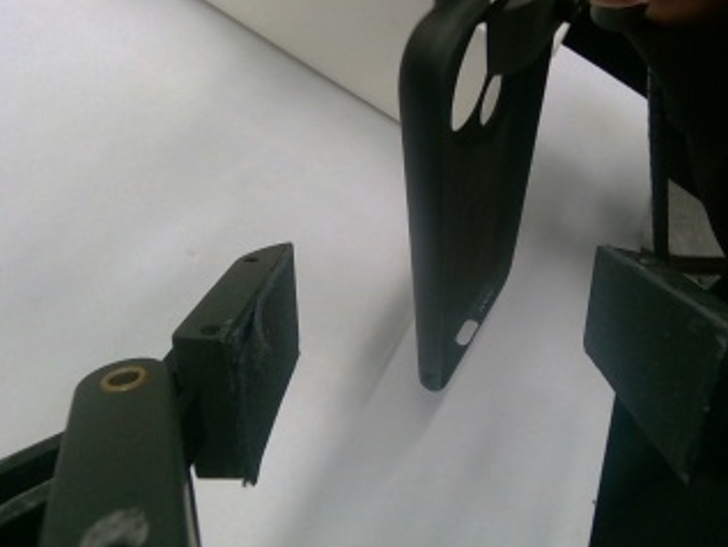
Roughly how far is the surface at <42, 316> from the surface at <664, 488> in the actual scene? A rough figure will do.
~33 centimetres
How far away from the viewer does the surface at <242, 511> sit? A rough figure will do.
~21 centimetres
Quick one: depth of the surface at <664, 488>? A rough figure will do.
~27 centimetres
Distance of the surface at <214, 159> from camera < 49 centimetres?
yes
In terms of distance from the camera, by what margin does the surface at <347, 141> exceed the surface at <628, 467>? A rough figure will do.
~6 centimetres
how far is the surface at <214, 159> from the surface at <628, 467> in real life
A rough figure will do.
~29 centimetres
